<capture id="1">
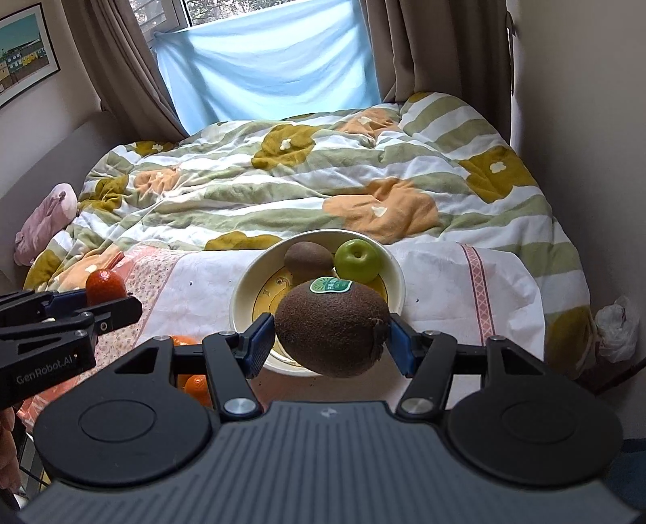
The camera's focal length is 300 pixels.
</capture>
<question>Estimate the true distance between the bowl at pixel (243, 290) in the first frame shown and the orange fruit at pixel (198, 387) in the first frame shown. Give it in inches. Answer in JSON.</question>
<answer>{"answer_in": 5.3}</answer>
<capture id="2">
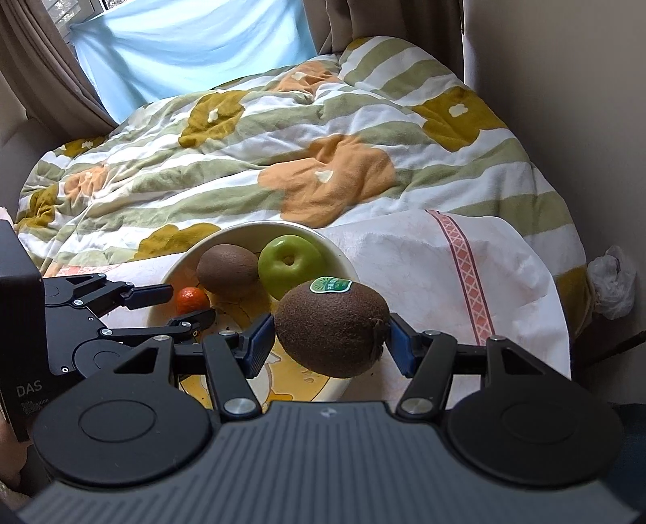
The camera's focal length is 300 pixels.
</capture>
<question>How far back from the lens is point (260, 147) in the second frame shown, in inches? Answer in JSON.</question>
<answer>{"answer_in": 27.5}</answer>
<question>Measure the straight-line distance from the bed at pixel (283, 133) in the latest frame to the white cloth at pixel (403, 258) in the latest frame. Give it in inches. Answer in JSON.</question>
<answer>{"answer_in": 21.4}</answer>
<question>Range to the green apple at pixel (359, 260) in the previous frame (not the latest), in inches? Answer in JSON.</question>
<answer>{"answer_in": 12.9}</answer>
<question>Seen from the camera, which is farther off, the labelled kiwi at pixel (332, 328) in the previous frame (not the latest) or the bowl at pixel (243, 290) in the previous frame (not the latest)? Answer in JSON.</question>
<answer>{"answer": "bowl"}</answer>
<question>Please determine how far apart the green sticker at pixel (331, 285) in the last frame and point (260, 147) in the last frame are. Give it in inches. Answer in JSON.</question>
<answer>{"answer_in": 25.4}</answer>
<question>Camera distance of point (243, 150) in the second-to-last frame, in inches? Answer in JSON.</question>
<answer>{"answer_in": 43.2}</answer>
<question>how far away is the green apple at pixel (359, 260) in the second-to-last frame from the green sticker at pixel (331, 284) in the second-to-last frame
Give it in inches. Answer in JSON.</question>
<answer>{"answer_in": 7.8}</answer>
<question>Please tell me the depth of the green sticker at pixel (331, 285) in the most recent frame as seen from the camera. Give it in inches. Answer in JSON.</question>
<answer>{"answer_in": 5.2}</answer>
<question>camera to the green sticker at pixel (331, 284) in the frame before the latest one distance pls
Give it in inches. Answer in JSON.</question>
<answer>{"answer_in": 5.2}</answer>
